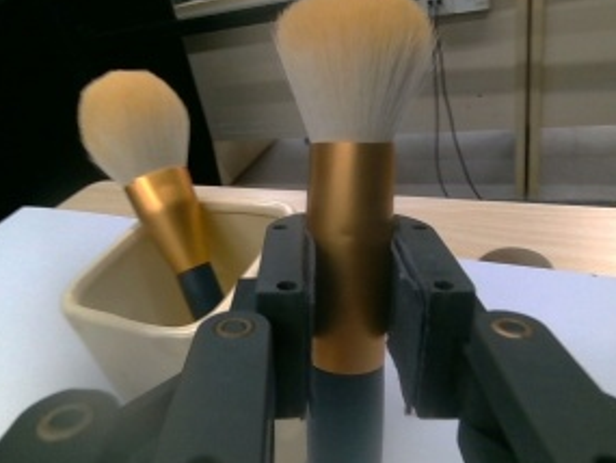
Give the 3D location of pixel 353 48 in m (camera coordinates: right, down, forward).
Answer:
(0.007, -0.028, 0.072)

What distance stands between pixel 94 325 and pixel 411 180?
1541 mm

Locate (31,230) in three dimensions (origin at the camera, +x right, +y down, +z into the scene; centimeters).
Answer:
(-29.8, -0.1, 50.2)

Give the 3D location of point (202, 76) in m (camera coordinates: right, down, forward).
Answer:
(-0.384, -0.562, 1.694)

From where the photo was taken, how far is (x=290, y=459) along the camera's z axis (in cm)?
20.3

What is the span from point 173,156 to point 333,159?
0.15 m

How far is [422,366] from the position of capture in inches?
2.99

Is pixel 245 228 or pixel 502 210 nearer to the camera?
pixel 245 228

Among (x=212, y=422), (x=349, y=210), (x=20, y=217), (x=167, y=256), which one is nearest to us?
(x=212, y=422)

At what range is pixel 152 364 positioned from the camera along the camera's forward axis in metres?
0.17

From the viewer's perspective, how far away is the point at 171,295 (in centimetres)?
23.8

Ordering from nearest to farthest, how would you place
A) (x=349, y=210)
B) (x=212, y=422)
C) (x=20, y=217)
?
(x=212, y=422), (x=349, y=210), (x=20, y=217)

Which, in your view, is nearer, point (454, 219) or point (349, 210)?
point (349, 210)

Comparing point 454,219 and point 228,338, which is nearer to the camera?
point 228,338

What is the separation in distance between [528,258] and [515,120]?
1163 millimetres

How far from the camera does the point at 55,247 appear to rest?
0.46 m

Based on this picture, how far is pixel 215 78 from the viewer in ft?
5.50

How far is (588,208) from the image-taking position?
0.36 meters

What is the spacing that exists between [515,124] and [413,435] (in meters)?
1.33

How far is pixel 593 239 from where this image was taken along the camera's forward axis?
0.33 meters

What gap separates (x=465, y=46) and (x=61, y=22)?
3.741 feet

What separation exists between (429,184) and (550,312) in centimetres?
139.5

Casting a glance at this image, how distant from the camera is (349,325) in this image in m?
0.09
